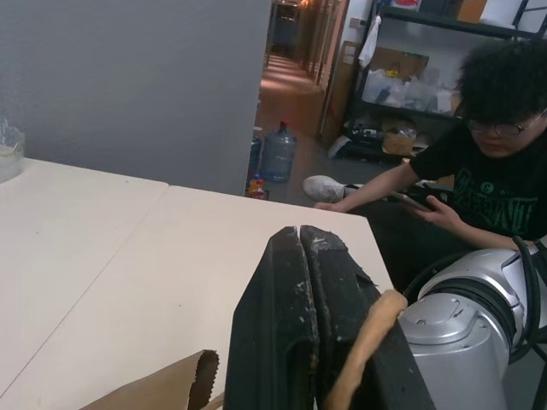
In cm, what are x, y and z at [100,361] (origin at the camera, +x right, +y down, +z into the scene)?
(-15.9, 14.1, 30.8)

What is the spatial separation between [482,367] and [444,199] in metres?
0.873

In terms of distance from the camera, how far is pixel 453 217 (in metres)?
0.899

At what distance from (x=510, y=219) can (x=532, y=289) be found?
0.748 meters

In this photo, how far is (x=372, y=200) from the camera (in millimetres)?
1023

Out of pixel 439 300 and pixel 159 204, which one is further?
pixel 159 204

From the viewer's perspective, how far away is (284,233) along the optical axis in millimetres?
88

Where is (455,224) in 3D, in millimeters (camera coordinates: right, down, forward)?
(484, 42, 892)

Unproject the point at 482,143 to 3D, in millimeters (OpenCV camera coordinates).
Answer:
(520, -163, 834)

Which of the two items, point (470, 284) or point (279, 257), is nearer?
point (279, 257)

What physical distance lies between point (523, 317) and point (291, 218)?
0.401 metres

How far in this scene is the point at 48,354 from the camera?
1.006 feet

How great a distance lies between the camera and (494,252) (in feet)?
0.917

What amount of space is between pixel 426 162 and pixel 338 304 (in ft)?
3.272

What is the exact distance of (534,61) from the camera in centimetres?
70.4

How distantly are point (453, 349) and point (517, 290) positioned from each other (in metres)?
0.116

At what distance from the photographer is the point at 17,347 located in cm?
30.8

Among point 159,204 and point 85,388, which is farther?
point 159,204

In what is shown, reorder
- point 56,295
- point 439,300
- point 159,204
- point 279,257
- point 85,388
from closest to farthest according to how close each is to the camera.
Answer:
point 279,257 → point 439,300 → point 85,388 → point 56,295 → point 159,204

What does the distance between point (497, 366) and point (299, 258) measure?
7.56 inches

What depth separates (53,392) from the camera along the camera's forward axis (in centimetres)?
27.8

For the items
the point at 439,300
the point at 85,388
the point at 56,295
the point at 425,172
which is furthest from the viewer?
the point at 425,172

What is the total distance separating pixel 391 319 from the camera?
0.061m
